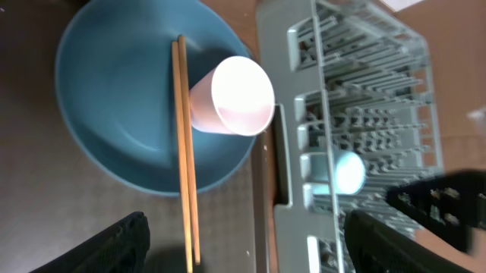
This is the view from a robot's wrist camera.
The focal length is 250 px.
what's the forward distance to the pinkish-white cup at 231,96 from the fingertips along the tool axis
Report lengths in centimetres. about 18.2 cm
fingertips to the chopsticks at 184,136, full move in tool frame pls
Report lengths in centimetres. left: 5.9 cm, down: 3.5 cm, forward: 14.7 cm
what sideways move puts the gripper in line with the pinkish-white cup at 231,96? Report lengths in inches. left: 0.5 in
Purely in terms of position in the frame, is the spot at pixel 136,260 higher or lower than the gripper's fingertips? lower
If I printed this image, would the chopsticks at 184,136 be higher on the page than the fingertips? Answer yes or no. yes
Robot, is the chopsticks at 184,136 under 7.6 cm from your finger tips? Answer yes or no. no
